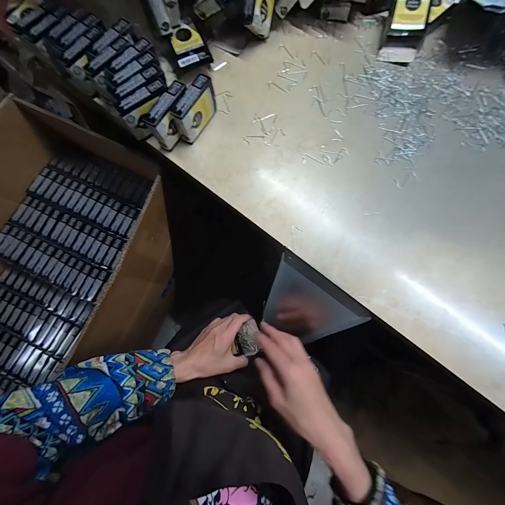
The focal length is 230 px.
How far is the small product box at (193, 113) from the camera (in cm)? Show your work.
Edges: (212, 85), (178, 133)
Actual span: about 8.5 cm
Span in the image = sqrt((212 - 178)^2 + (133 - 85)^2) = 59 px
Distance = focal length * actual span / span in the image = 230 * 8.5 / 59 = 33.1 cm
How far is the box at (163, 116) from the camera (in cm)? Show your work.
Edges: (186, 86), (150, 132)
Actual span: about 8.2 cm
Span in the image = sqrt((186 - 150)^2 + (132 - 86)^2) = 58 px
Distance = focal length * actual span / span in the image = 230 * 8.2 / 58 = 32.5 cm
